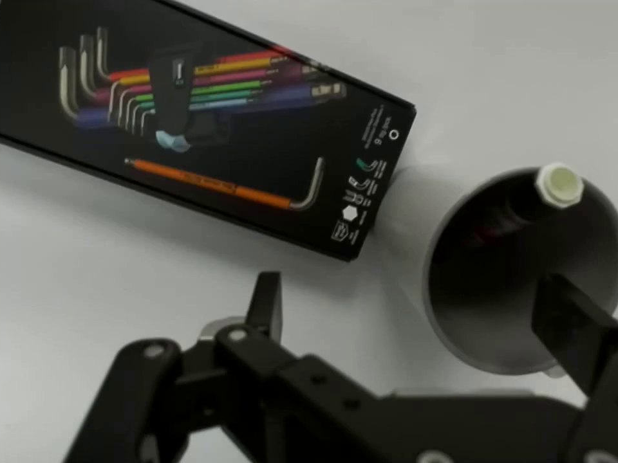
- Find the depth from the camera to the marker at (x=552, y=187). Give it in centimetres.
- 15.8 cm.
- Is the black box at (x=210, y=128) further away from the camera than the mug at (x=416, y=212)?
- Yes.
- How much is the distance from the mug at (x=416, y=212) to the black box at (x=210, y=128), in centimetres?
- 11.5 cm.
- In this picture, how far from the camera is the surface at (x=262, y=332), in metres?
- 0.122 m.
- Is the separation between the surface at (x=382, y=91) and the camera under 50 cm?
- Yes.
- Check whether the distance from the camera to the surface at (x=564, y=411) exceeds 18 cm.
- No.
